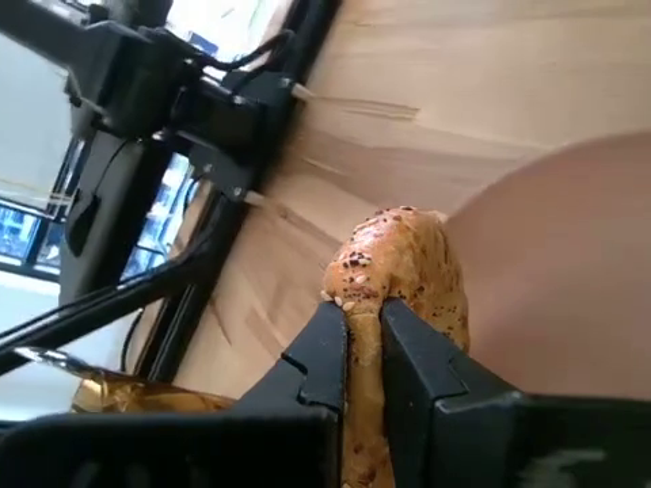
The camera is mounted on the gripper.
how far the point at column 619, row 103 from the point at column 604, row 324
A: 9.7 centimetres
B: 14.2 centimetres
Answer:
A
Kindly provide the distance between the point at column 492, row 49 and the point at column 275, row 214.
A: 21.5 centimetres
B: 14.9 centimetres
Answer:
A
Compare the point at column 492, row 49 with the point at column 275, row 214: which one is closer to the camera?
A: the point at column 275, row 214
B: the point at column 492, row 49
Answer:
B
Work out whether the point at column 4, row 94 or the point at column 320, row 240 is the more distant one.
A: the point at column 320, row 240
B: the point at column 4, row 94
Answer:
B
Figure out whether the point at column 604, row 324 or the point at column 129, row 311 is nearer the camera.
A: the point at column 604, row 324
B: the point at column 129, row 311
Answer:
A
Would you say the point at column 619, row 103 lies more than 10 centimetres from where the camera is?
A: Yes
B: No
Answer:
A
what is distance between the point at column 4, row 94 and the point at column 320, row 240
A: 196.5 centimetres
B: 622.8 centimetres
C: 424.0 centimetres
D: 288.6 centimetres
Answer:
D
